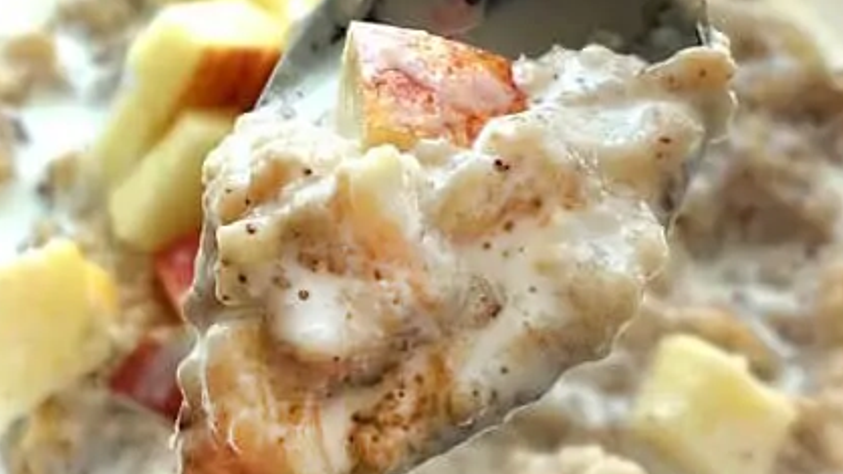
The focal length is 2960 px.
Who's closer to the camera, the diced apple chunk at (37,327) or the apple cube with red skin at (420,87)?
the apple cube with red skin
I'd like the real length of the apple cube with red skin at (420,87), please. No need to be exact.
17mm
So how far is the apple cube with red skin at (420,87) from the diced apple chunk at (37,327)? No need to be exact.
73mm
